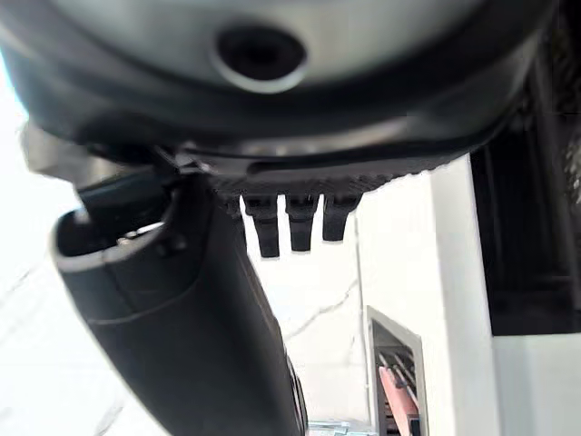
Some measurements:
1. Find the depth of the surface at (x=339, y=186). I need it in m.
The camera is 0.082 m from the surface at (x=339, y=186).
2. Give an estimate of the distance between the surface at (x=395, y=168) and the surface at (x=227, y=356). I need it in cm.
Close to 6.0 cm.
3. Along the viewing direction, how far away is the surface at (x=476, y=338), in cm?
The camera is 28.0 cm from the surface at (x=476, y=338).
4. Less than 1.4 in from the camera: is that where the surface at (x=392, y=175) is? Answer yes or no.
no
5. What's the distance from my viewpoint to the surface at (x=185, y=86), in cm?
The camera is 4.5 cm from the surface at (x=185, y=86).
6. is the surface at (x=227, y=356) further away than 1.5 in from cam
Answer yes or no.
yes
